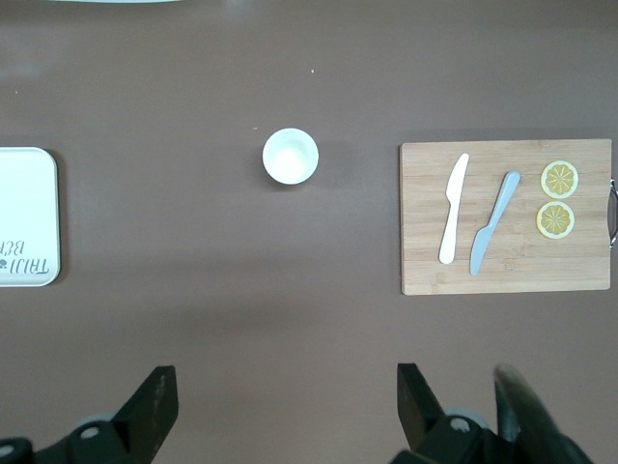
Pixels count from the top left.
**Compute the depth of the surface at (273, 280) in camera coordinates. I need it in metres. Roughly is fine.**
0.60

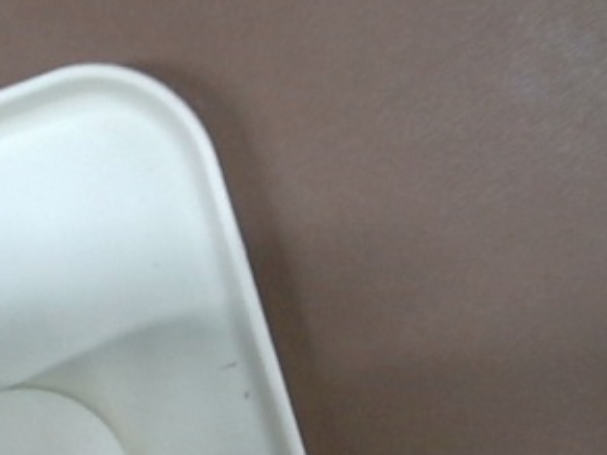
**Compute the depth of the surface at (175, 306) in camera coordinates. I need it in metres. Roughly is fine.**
0.21

